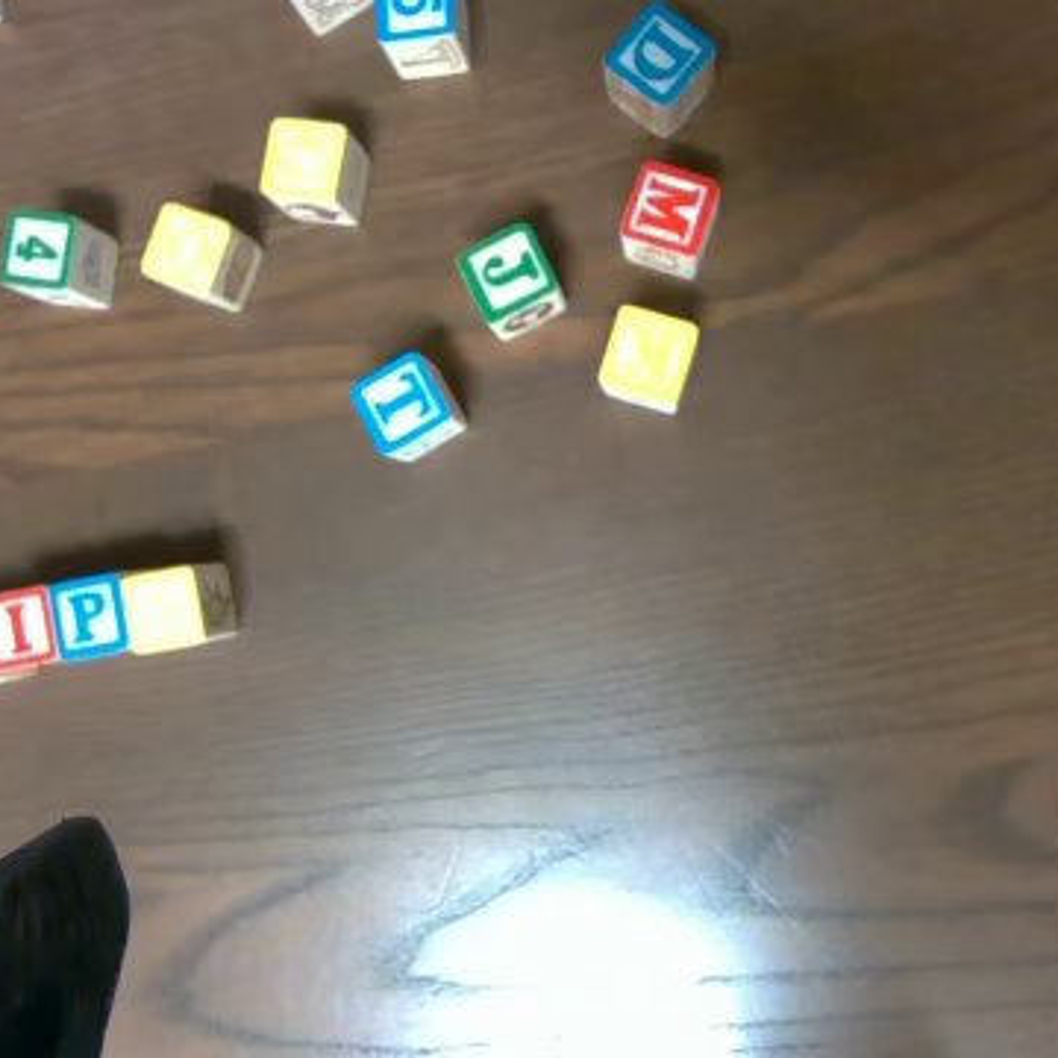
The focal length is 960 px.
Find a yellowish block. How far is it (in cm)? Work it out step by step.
Position in the image: (177, 601)
Endpoints: (128, 616), (232, 599)
Span in the image = sqrt((232 - 128)**2 + (616 - 599)**2) = 105 px
Physical span ~ 3.9 cm
Distance from the camera = focal length * physical span / span in the image = 960 * 3.9 / 105 = 35.7 cm
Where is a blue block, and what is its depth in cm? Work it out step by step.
Position in the image: (86, 601)
Endpoints: (83, 581), (96, 656)
Span in the image = sqrt((96 - 83)**2 + (656 - 581)**2) = 76 px
Physical span ~ 3.0 cm
Distance from the camera = focal length * physical span / span in the image = 960 * 3.0 / 76 = 37.9 cm
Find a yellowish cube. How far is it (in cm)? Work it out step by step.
Position in the image: (653, 339)
Endpoints: (635, 404), (661, 317)
Span in the image = sqrt((661 - 635)**2 + (404 - 317)**2) = 91 px
Physical span ~ 3.3 cm
Distance from the camera = focal length * physical span / span in the image = 960 * 3.3 / 91 = 34.8 cm
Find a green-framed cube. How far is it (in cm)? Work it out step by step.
Position in the image: (509, 277)
Endpoints: (491, 240), (535, 326)
Span in the image = sqrt((535 - 491)**2 + (326 - 240)**2) = 97 px
Physical span ~ 3.6 cm
Distance from the camera = focal length * physical span / span in the image = 960 * 3.6 / 97 = 35.6 cm
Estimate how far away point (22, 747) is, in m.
0.402
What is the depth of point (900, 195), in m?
0.369
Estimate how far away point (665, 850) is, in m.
0.372
